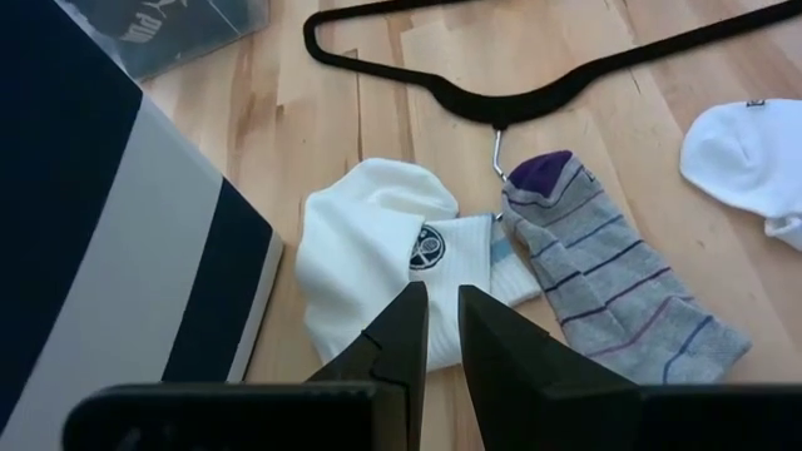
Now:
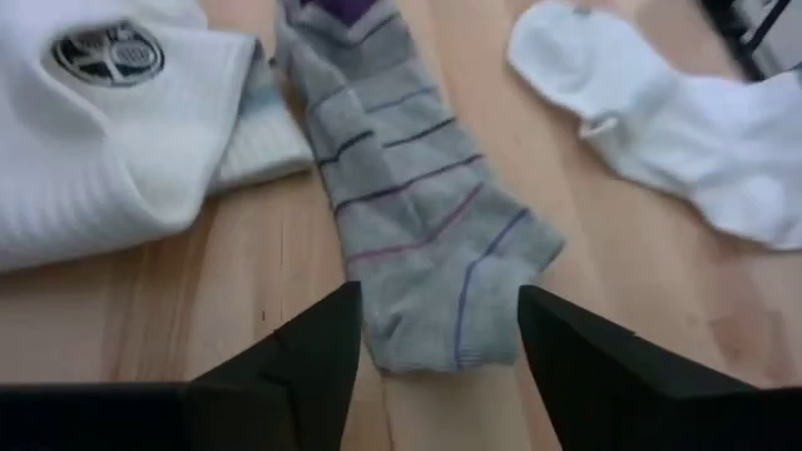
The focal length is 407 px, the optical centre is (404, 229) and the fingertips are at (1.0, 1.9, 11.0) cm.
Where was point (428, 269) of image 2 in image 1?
[636, 364]
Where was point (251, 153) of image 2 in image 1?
[503, 293]
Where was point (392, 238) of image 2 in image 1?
[605, 342]
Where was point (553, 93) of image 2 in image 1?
[731, 198]
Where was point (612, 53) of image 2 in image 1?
[791, 143]
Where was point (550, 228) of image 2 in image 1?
[733, 332]
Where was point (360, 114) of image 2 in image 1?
[568, 259]
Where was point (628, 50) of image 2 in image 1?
out of view
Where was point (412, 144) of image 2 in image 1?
[609, 266]
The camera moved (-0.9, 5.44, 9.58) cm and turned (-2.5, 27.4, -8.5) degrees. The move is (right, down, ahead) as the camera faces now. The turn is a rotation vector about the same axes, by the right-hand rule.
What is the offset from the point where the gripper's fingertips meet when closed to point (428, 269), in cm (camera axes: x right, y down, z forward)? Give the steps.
Match in image 1: (636, 364)
Lens distortion: small
Corrected for the turn = (636, 364) rotated by (2.5, -27.4, 8.5) degrees = (402, 344)
Shift in y = 344 - 269 = 75 px
Pixels from centre = 344 - 229 = 115 px
Depth = (focal length * move down - pixels from centre * move ahead) / shift = (407 * 5.44 - 115 * 9.58) / 75 = (2214.08 - 1101.7) / 75 = 1112.38 / 75 = 14.8 cm
Right of the camera = (x - centre x) * depth / focal length = (428 - 404) * 14.8 / 407 = 0.9 cm
Down from the camera = (y - centre y) * depth / focal length = (269 - 229) * 14.8 / 407 = 1.5 cm
Offset = (right, down, depth) - fingertips = (0.9, 1.5, 14.8) - (1.0, 1.9, 11.0) = (-0.1, -0.4, 3.8) cm
Between the fingers? no
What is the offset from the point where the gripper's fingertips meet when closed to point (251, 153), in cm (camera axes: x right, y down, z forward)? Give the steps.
Match in image 1: (503, 293)
Lens distortion: small
Corrected for the turn = (503, 293) rotated by (2.5, -27.4, 8.5) degrees = (296, 274)
Shift in y = 274 - 153 = 121 px
Pixels from centre = 274 - 229 = 45 px
Depth = (focal length * move down - pixels from centre * move ahead) / shift = (407 * 5.44 - 45 * 9.58) / 121 = (2214.08 - 431.1) / 121 = 1782.98 / 121 = 14.7 cm
Right of the camera = (x - centre x) * depth / focal length = (251 - 404) * 14.7 / 407 = -5.5 cm
Down from the camera = (y - centre y) * depth / focal length = (153 - 229) * 14.7 / 407 = -2.7 cm
Offset = (right, down, depth) - fingertips = (-5.5, -2.7, 14.7) - (1.0, 1.9, 11.0) = (-6.5, -4.6, 3.7) cm
Between the fingers? no
